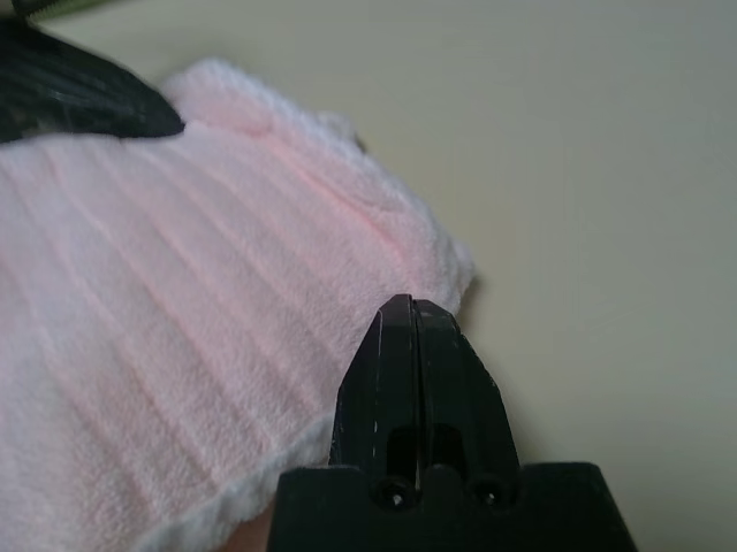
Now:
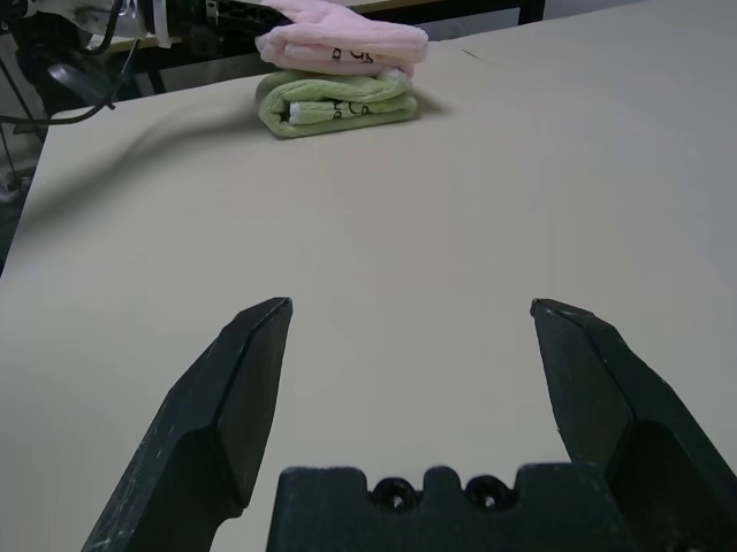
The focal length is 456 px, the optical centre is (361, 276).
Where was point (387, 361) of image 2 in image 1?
[170, 369]
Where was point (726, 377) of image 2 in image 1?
[679, 261]
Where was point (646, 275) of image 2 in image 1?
[548, 129]
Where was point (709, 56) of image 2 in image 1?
out of view
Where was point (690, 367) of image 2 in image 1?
[631, 257]
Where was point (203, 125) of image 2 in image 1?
out of view
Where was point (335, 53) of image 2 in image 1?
out of view
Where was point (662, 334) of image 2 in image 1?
[585, 213]
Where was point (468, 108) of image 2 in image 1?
out of view
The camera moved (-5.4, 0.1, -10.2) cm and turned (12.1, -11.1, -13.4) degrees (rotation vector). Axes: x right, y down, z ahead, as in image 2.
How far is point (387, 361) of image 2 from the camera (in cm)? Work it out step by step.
Match in image 1: (170, 369)
Lens distortion: small
With the camera's turn undone = (170, 369) rotated by (-12.1, 11.1, 13.4) degrees = (232, 427)
Shift in x = 232 - 387 = -155 px
Pixels from centre = 232 - 361 = -129 px
Depth = (focal length * move right - pixels from centre * move ahead) / shift = (456 * (-5.4) - (-129) * (-10.2)) / (-155) = (-2462.4 - 1315.8) / (-155) = -3778.2 / (-155) = 24.4 cm
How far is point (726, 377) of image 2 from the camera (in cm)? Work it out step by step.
Match in image 1: (679, 261)
Lens distortion: small
With the camera's turn undone = (679, 261) rotated by (-12.1, 11.1, 13.4) degrees = (829, 467)
Shift in x = 829 - 726 = 103 px
Pixels from centre = 829 - 361 = 468 px
Depth = (focal length * move right - pixels from centre * move ahead) / shift = (456 * (-5.4) - 468 * (-10.2)) / 103 = (-2462.4 - (-4773.6)) / 103 = 2311.2 / 103 = 22.4 cm
